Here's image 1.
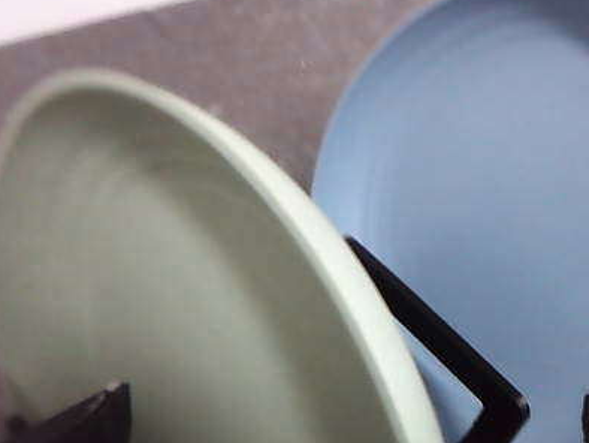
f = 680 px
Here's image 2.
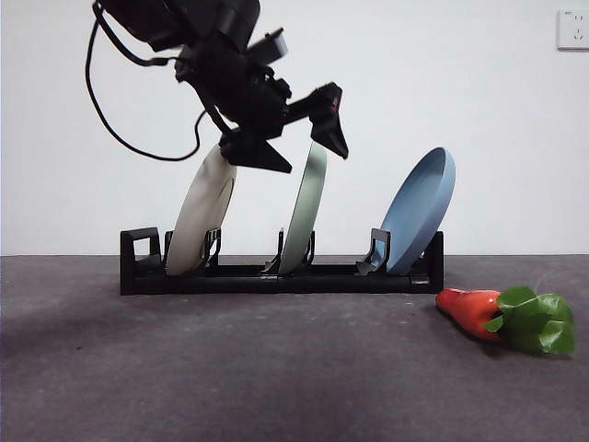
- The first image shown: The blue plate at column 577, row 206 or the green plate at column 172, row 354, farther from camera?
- the blue plate
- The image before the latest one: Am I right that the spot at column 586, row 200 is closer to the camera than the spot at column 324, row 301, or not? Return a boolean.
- false
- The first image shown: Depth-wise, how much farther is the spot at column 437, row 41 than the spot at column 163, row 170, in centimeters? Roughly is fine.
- 10 cm
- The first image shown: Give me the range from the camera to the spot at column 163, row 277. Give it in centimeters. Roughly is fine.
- 21 cm
